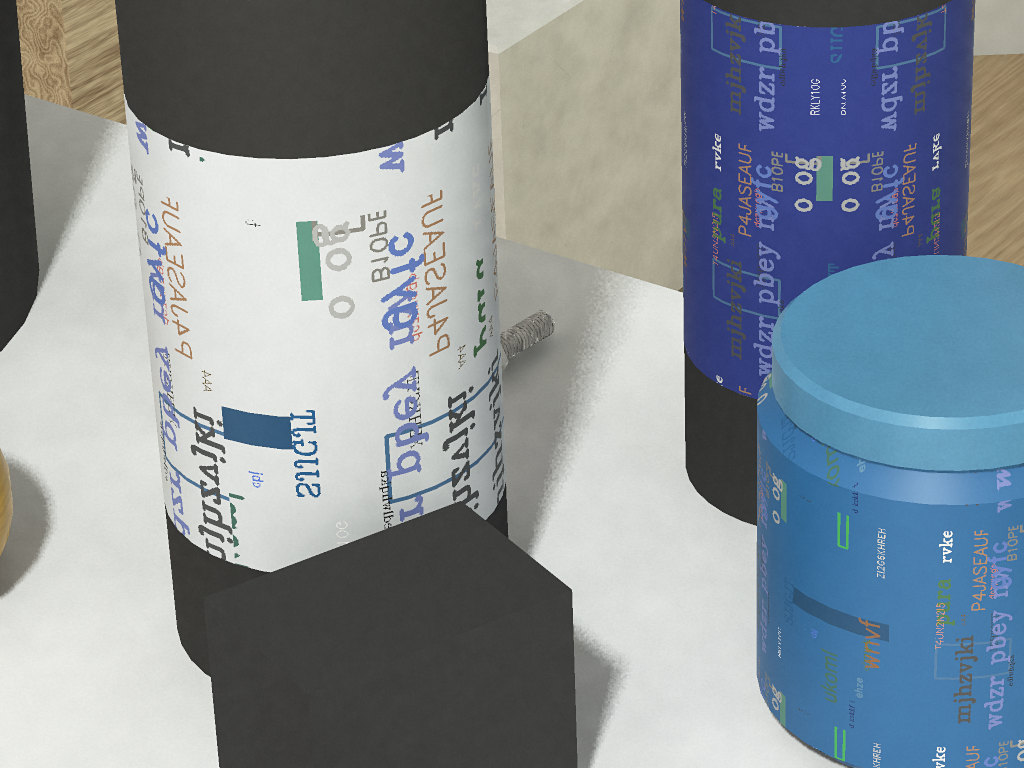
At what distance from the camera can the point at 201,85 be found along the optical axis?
814 millimetres

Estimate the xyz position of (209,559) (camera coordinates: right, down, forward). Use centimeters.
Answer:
(-7.6, 4.4, 88.8)

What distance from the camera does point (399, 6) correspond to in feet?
2.647

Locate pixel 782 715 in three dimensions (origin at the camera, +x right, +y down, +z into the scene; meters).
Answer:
(0.066, 0.081, 0.872)

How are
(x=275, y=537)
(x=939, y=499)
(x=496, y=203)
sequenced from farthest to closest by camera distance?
(x=496, y=203) → (x=275, y=537) → (x=939, y=499)

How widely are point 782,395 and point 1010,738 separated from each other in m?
0.100

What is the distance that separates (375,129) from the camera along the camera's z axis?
2.685ft

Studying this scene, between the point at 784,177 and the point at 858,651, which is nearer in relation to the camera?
the point at 858,651

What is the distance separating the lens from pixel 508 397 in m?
1.026

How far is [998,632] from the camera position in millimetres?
832

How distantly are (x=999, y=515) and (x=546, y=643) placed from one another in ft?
0.358

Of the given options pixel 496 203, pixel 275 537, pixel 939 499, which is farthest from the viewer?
pixel 496 203

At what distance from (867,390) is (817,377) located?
1.3 cm

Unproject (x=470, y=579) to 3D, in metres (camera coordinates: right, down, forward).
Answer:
(-0.010, 0.046, 0.831)

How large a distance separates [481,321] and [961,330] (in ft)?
0.385

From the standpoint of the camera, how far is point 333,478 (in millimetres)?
862

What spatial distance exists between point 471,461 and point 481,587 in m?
0.060

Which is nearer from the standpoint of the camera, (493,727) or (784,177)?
(493,727)

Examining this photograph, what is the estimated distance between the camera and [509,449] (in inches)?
39.42

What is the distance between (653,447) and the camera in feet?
3.279

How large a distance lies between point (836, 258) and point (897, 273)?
4.9 cm

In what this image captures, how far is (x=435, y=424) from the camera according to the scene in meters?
0.865
